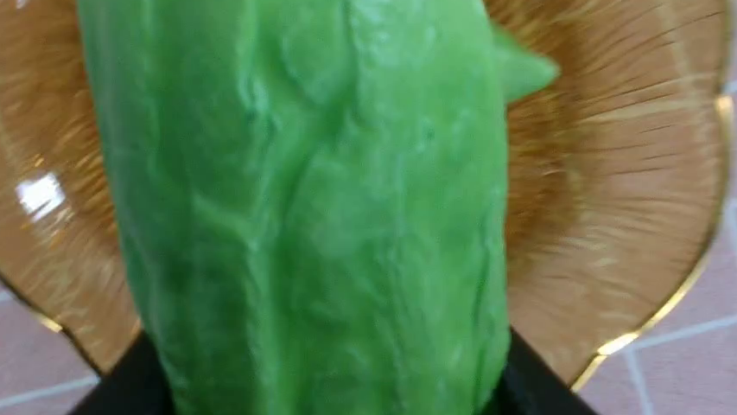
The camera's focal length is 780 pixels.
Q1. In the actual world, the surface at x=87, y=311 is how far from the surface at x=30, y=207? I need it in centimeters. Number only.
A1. 4.1

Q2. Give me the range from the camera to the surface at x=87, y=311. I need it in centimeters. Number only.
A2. 25.8

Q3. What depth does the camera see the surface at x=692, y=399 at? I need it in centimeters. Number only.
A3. 30.1

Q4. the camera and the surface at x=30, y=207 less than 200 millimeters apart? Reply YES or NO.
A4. NO

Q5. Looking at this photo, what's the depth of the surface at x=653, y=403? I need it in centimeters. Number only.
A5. 30.1

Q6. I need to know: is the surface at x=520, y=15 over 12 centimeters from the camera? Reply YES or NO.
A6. YES

